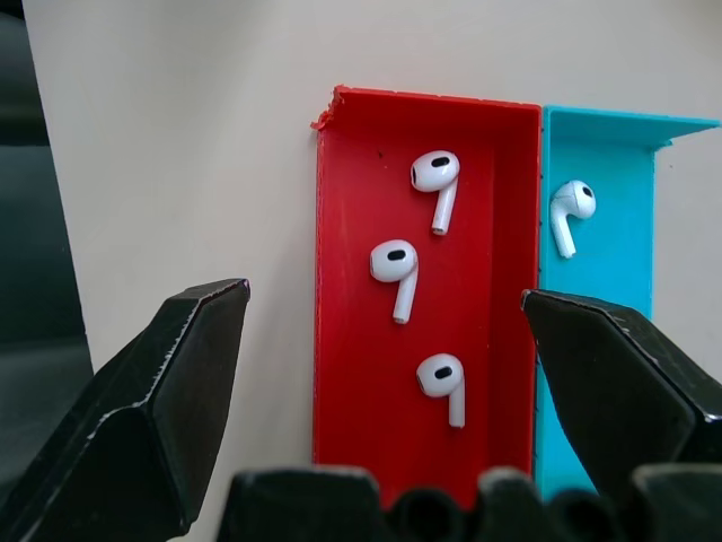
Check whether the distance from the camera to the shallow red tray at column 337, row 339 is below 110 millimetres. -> nope
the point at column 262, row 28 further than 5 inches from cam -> yep
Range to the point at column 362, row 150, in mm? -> 172 millimetres
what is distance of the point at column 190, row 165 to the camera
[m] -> 0.166 metres
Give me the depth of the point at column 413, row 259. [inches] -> 6.6 inches
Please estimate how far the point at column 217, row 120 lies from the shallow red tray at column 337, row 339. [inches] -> 3.7 inches
